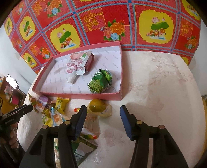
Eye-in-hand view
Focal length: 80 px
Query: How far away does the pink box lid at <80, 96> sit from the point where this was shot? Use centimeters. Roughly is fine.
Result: 14 centimeters, roughly.
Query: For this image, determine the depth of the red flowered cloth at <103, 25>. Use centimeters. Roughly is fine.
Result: Looks like 17 centimeters.
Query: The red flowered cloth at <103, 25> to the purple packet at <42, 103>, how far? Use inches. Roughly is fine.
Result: Around 11 inches, point to point.
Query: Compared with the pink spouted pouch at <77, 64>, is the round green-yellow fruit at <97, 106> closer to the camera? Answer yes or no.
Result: yes
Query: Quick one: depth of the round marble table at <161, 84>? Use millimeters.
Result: 136 millimeters or so.
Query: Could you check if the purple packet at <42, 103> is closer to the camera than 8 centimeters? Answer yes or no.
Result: no
